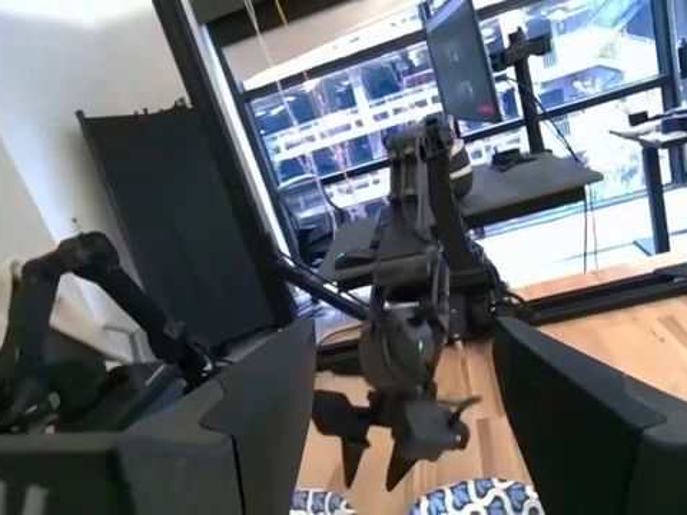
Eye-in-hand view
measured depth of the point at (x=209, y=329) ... 10 ft
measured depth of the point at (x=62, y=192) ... 9 ft
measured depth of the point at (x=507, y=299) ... 3 ft
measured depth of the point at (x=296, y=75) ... 11 ft
